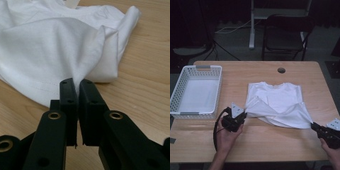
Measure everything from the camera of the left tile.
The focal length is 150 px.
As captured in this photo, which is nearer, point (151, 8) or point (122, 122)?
point (122, 122)

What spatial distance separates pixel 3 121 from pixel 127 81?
0.164 meters

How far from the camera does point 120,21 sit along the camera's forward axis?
11.21 inches

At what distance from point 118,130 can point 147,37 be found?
0.262 meters

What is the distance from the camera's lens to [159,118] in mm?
187

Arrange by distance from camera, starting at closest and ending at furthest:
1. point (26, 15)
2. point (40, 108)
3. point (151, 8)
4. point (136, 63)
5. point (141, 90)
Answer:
point (40, 108) < point (141, 90) < point (136, 63) < point (26, 15) < point (151, 8)

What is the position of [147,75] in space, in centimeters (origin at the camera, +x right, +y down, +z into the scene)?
(8.5, -1.3, 22.8)

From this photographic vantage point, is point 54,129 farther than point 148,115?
No

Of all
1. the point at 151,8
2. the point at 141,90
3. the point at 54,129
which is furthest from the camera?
the point at 151,8

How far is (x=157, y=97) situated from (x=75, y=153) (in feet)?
0.405

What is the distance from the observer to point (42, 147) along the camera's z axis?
53mm

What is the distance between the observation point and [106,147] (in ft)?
0.248

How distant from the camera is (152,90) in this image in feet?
0.695

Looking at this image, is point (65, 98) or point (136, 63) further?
point (136, 63)

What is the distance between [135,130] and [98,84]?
14.4 cm

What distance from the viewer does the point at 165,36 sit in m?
0.296

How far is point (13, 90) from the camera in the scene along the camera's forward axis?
7.34 inches

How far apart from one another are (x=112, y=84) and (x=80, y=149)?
3.78 inches

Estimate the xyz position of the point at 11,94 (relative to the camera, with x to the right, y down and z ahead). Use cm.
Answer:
(-9.3, 1.2, 18.2)

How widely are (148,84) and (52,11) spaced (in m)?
0.238

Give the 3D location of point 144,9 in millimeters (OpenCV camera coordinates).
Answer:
(126, -165, 359)

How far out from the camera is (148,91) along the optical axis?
0.211m

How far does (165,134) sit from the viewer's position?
0.175 m
